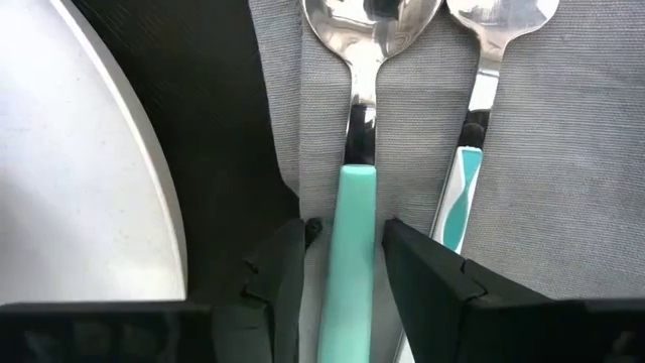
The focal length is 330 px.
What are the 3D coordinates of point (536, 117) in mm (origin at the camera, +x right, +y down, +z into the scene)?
(62, -18, 93)

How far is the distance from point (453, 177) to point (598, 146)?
4.3 cm

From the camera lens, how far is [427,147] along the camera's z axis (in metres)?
0.102

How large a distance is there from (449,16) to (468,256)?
74 millimetres

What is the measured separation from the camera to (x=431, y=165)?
0.339 feet

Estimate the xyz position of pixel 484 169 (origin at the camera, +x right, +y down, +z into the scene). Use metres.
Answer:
(0.050, -0.003, 0.099)

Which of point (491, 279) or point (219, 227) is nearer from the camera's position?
point (491, 279)

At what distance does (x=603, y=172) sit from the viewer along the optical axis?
9.8cm

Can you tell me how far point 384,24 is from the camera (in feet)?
0.295

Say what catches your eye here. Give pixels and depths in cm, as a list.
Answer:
- spoon [355, 218]: 10.0 cm
- grey napkin [564, 151]: 9.6 cm

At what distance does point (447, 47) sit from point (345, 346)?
9.8 cm

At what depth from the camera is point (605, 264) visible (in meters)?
0.106

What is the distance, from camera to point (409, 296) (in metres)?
0.083

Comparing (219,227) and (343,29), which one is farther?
(219,227)

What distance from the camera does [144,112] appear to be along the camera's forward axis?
0.341ft

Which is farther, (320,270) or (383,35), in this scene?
(320,270)

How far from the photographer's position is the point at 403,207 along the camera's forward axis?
0.109 metres

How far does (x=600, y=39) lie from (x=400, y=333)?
0.110m
